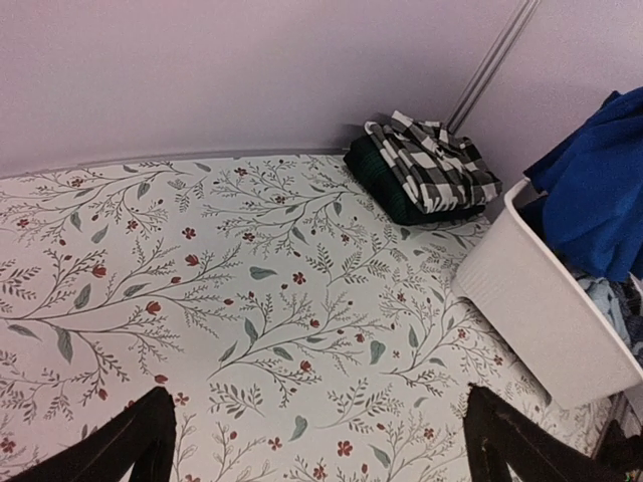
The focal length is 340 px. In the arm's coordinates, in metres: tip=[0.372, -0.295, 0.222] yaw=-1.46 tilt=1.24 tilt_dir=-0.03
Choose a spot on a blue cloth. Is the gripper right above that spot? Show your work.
Blue cloth: pixel (590, 175)
Spot straight below the gripper: (223, 462)
Offset right in the image ≈ 0.325 m
Offset up in the image ≈ 0.243 m
Image right, in the arm's axes = (cos(yaw), sin(yaw)) = (cos(-1.46), sin(-1.46)) = (0.111, -0.994)
Image up, in the arm's axes = (-sin(yaw), cos(yaw)) = (0.994, 0.111)
Move = offset right × image right + offset up × image up = 0.325 × (0.111, -0.994) + 0.243 × (0.994, 0.111) = (0.278, -0.296) m
Target = tip + move = (0.372, -0.295) + (0.278, -0.296) = (0.650, -0.591) m
Distance to move = √(0.278² + (-0.296)²) = 0.406 m
Lined up (within 0.02 m)? 0.406 ≥ 0.02, so no
